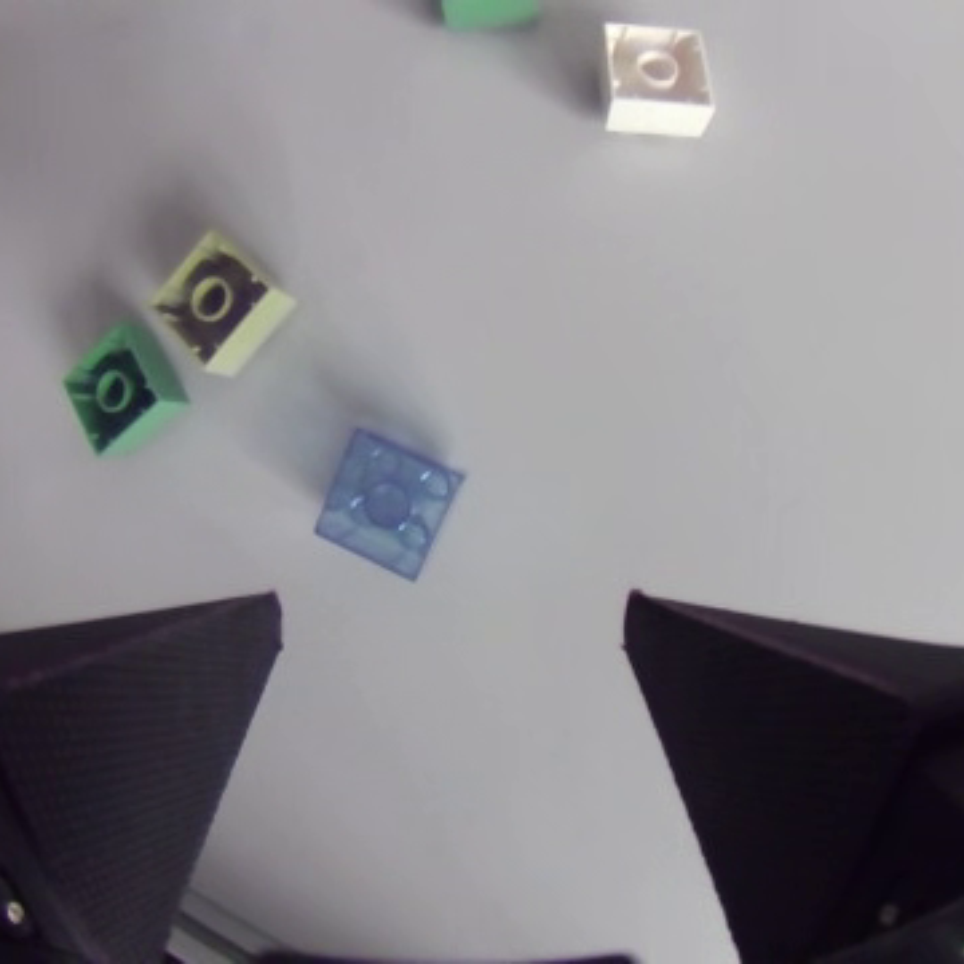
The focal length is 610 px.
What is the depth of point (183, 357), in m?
0.189
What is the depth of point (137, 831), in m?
0.060
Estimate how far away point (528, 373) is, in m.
0.177
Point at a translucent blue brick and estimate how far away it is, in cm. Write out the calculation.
Location: (386, 504)
Edges: (332, 479), (440, 528)
Apparent span = sqrt((440 - 332)^2 + (528 - 479)^2) = 119 px
True span: about 3.1 cm
Depth = focal length * true span / apparent span = 610 * 3.1 / 119 = 15.9 cm
